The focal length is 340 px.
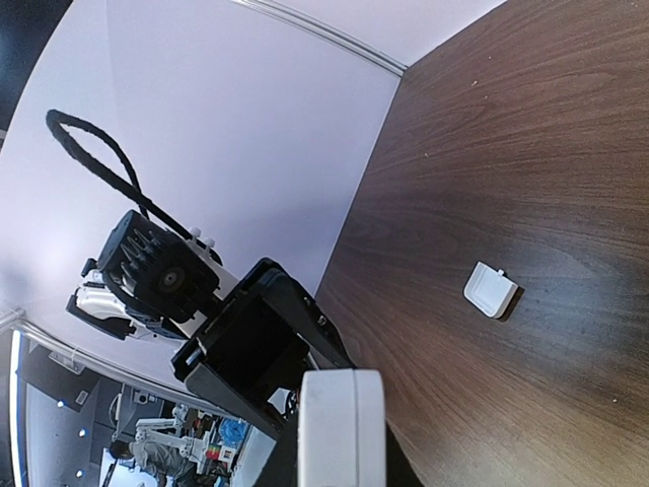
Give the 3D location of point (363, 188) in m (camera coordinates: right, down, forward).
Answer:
(0.076, -0.119, 0.761)

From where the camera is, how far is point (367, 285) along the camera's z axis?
1.825 ft

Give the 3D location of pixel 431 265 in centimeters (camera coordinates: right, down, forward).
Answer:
(12.5, 2.9, 41.0)

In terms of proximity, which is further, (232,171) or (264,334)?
(232,171)

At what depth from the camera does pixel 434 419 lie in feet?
0.969

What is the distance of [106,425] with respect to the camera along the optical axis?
4478 mm

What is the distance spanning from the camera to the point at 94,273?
403 millimetres

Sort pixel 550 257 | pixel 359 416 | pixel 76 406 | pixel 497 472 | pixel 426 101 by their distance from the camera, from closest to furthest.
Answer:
pixel 359 416 → pixel 497 472 → pixel 550 257 → pixel 426 101 → pixel 76 406

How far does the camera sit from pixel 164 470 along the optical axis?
2.425m

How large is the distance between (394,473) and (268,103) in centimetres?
83.1

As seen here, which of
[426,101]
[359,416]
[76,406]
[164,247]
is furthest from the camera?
[76,406]

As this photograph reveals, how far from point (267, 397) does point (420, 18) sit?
737 millimetres

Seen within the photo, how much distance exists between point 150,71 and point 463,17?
720 millimetres

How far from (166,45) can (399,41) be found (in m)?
0.575

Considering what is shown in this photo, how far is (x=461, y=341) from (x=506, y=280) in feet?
0.247

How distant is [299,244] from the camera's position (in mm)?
832

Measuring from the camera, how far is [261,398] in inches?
8.31

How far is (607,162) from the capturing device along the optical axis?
20.8 centimetres

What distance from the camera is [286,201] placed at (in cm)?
81.5

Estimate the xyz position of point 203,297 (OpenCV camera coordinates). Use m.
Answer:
(-0.069, 0.031, 0.179)

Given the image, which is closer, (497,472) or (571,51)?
(497,472)

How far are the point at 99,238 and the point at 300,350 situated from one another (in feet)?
2.376
